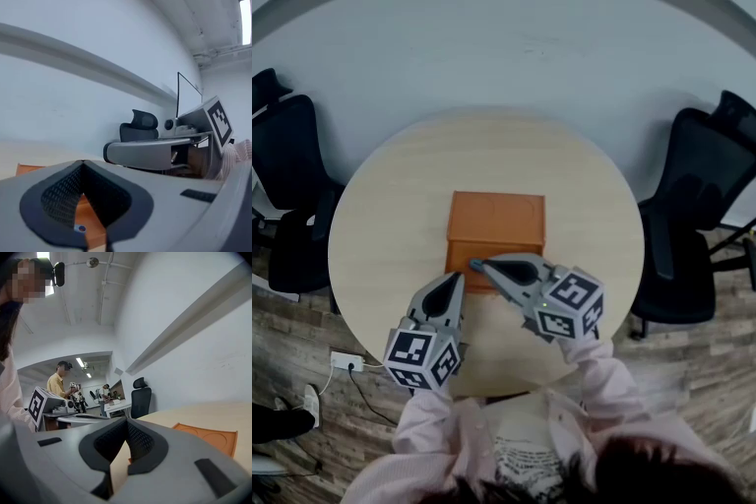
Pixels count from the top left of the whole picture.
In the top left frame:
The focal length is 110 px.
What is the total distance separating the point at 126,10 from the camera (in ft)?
3.002

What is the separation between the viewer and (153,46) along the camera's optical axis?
1293mm

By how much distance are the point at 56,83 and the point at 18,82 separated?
0.273 m

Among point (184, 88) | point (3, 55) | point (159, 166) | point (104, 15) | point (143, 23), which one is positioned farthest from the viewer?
point (184, 88)

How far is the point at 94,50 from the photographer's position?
698 mm

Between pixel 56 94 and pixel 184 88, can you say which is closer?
pixel 56 94

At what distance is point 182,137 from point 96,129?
888mm

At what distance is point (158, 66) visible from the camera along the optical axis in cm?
137.4

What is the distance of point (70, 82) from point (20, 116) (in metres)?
0.462

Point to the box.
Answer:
(88, 216)

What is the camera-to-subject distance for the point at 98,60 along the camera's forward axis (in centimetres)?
79.1

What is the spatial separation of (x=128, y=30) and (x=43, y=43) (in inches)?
34.22

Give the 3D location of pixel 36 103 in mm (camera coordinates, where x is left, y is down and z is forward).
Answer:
(597, -137, 587)

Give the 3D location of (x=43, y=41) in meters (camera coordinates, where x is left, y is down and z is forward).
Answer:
(0.516, -0.575, 0.473)

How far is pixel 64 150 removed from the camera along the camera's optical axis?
68.7 cm

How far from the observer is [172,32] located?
6.147 feet

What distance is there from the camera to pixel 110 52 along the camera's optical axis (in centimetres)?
80.5
